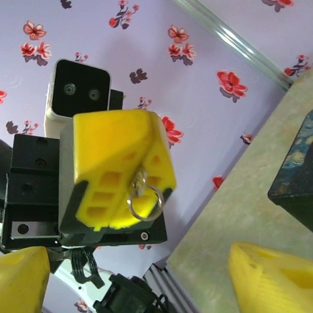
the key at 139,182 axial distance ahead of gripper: 0.03m
